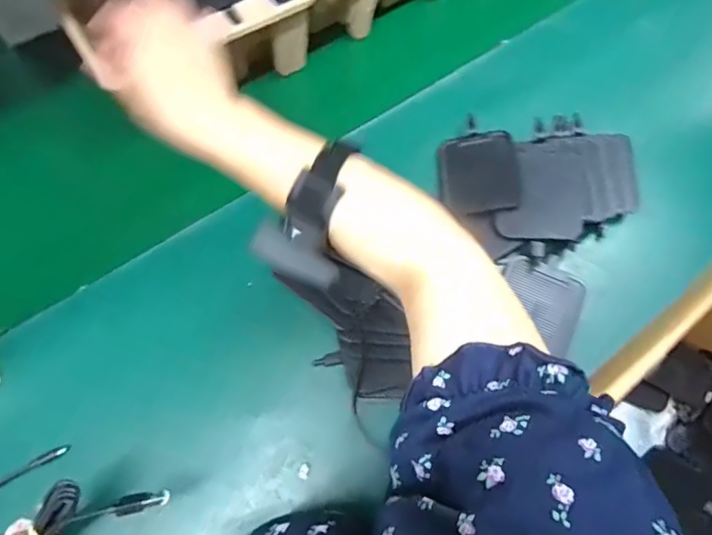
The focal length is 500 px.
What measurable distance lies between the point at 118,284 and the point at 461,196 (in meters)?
0.349

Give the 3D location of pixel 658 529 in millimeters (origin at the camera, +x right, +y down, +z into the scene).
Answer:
(111, 95, 188)

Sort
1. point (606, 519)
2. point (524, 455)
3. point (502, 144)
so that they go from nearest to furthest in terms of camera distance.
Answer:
point (606, 519), point (524, 455), point (502, 144)

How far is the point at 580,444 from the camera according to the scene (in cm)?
20.2

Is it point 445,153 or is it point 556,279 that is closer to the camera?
point 556,279

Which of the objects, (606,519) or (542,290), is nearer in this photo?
(606,519)

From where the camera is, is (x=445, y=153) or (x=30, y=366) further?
(x=445, y=153)

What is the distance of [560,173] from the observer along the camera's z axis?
0.492 metres

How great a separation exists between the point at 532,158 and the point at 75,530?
0.516 metres

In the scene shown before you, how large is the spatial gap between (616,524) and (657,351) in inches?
12.17

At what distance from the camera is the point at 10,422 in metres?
0.439

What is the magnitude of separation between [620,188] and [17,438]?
599 mm

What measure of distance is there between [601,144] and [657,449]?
0.451 m

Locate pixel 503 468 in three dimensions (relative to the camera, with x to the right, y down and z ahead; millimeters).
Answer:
(58, 79, 202)

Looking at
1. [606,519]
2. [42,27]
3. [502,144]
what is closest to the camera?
[606,519]

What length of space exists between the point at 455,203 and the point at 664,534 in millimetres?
372

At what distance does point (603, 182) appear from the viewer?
489 mm

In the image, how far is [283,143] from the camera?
1.643 ft

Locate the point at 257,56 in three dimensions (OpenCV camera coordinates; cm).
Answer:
(-11.2, -24.2, 56.1)

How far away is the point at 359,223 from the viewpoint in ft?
1.139

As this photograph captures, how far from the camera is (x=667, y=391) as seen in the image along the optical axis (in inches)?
27.88

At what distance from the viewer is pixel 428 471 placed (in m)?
0.235

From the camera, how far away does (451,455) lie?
0.742ft
